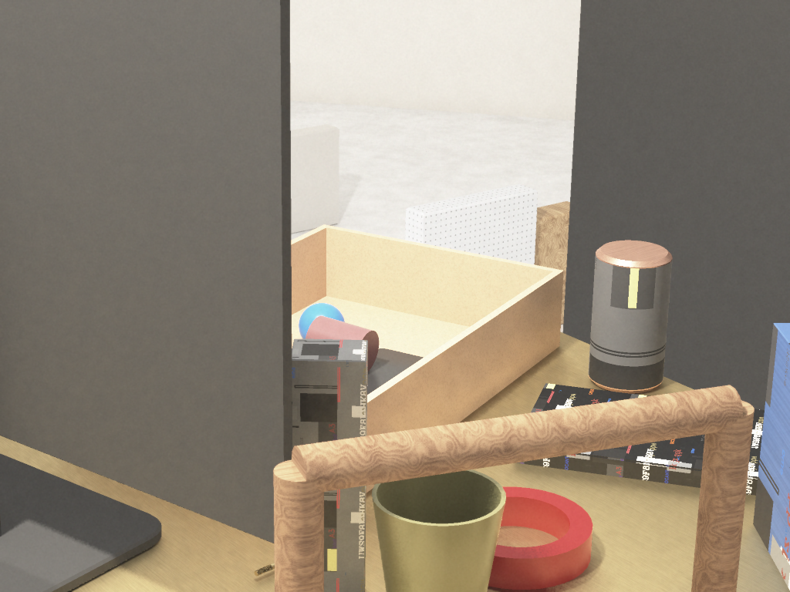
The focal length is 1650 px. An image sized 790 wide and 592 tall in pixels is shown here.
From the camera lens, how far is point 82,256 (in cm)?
103.4

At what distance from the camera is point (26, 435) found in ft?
3.67

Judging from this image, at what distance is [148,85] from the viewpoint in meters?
0.96

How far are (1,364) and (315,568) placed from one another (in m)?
0.34

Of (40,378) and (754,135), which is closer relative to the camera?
(40,378)

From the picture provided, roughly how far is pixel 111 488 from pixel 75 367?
216 millimetres

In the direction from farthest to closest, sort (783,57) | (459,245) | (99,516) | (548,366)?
(459,245)
(783,57)
(548,366)
(99,516)

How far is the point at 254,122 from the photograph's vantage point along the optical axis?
916 millimetres

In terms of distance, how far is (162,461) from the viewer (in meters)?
1.04

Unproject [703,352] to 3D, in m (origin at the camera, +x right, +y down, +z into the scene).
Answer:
(0.361, 0.066, 1.935)

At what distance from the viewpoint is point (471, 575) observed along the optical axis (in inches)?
41.17

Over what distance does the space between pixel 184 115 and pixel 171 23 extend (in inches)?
2.06

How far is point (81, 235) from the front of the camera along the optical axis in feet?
3.38

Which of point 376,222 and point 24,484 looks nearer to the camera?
point 24,484

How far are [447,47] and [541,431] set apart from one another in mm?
4128

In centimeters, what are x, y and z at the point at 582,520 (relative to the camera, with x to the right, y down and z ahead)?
(13.3, 15.9, 117.0)

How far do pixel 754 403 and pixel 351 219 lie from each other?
2.17 metres

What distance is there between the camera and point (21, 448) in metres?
1.32

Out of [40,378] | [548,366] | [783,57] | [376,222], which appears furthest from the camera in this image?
[376,222]

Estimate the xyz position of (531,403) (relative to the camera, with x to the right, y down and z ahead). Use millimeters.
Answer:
(117, 93, 1422)

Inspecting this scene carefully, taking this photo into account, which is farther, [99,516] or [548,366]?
[548,366]

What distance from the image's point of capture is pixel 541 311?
58.85 inches

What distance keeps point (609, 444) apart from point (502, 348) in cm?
51.0
